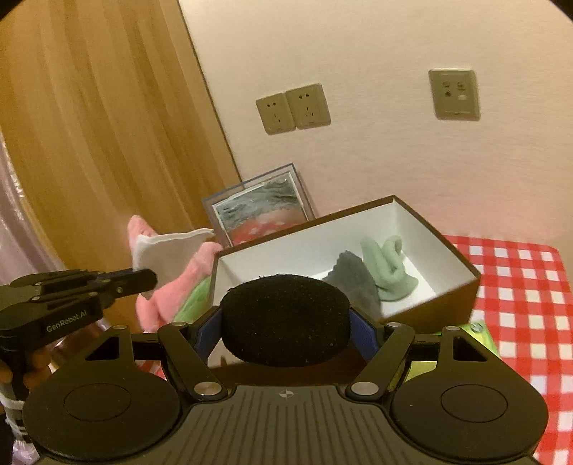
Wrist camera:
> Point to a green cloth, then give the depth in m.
(389, 272), 0.366 m
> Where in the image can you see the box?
(434, 260)
